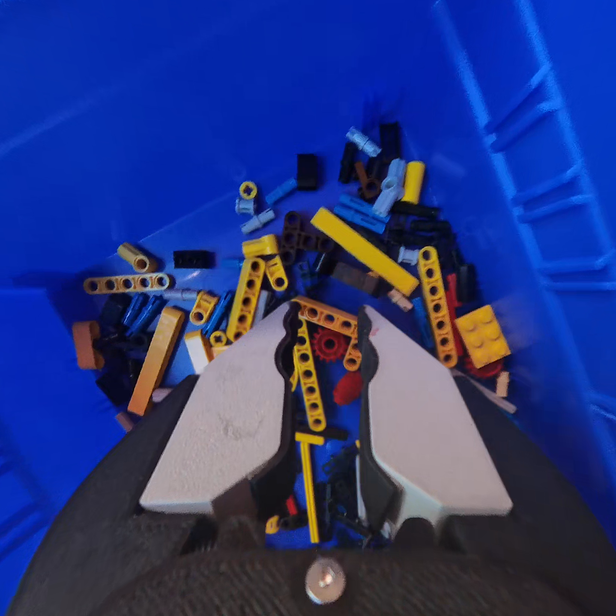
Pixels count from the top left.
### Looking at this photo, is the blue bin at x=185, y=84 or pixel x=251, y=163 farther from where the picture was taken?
Pixel x=251, y=163 is deeper.

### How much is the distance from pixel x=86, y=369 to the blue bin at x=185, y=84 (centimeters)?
About 13.6 centimeters, straight-line.

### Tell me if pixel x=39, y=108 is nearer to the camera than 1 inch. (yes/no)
no

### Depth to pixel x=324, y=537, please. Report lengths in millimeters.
Around 166 millimeters.

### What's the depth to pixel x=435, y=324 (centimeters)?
Close to 15.4 centimeters.

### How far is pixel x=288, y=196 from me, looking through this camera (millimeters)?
Its depth is about 162 millimeters.

